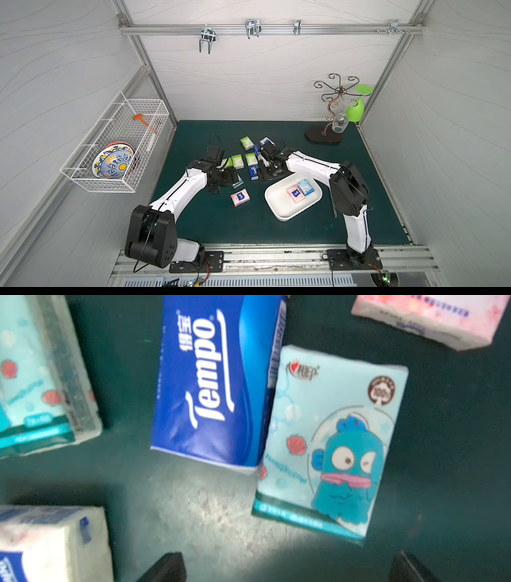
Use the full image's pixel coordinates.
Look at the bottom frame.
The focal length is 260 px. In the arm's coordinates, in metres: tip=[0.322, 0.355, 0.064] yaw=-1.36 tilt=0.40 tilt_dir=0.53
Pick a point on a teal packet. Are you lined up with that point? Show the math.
Teal packet: at (332, 443)
Where the gripper would land: (297, 515)
Gap right in the image ≈ 0.015 m
Gap up in the image ≈ 0.044 m
Image right, in the arm's axes = (cos(yaw), sin(yaw)) = (cos(-1.36), sin(-1.36)) = (0.209, -0.978)
Image up, in the arm's axes = (-sin(yaw), cos(yaw)) = (0.978, 0.209)
Move = gap right × image right + gap up × image up = 0.015 × (0.209, -0.978) + 0.044 × (0.978, 0.209) = (0.046, -0.005) m
Goal = tip + move = (0.322, 0.355) + (0.046, -0.005) = (0.368, 0.350) m
Length of the move = √(0.046² + (-0.005)²) = 0.046 m
Lined up (within 0.02 m)? 0.046 ≥ 0.02, so no
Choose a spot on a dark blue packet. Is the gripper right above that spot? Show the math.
Dark blue packet: at (214, 372)
Where the gripper would land: (297, 515)
Gap right in the image ≈ -0.033 m
Gap up in the image ≈ 0.071 m
Image right, in the arm's axes = (cos(yaw), sin(yaw)) = (cos(-1.36), sin(-1.36)) = (0.209, -0.978)
Image up, in the arm's axes = (-sin(yaw), cos(yaw)) = (0.978, 0.209)
Move = gap right × image right + gap up × image up = -0.033 × (0.209, -0.978) + 0.071 × (0.978, 0.209) = (0.063, 0.047) m
Goal = tip + move = (0.322, 0.355) + (0.063, 0.047) = (0.385, 0.402) m
Length of the move = √(0.063² + 0.047²) = 0.079 m
Lined up (within 0.02 m)? 0.079 ≥ 0.02, so no
